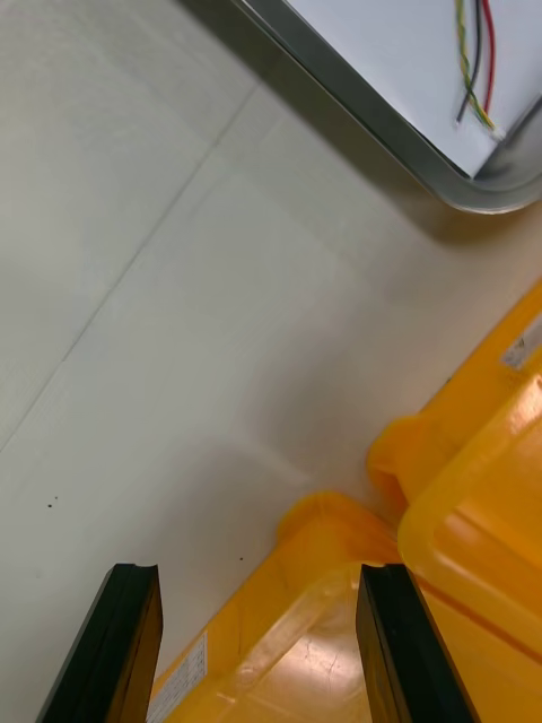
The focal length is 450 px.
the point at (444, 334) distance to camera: 229 mm.
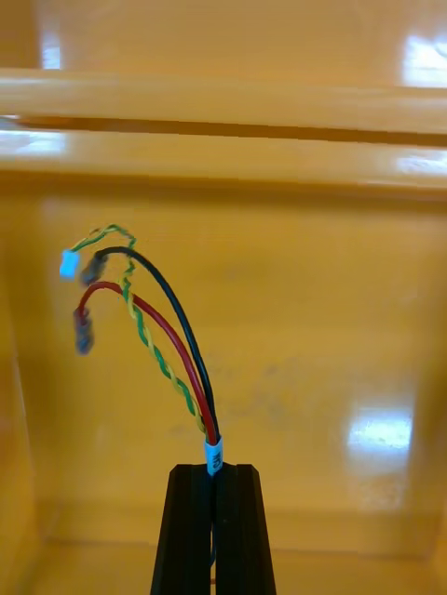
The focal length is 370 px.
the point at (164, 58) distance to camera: 182 mm.
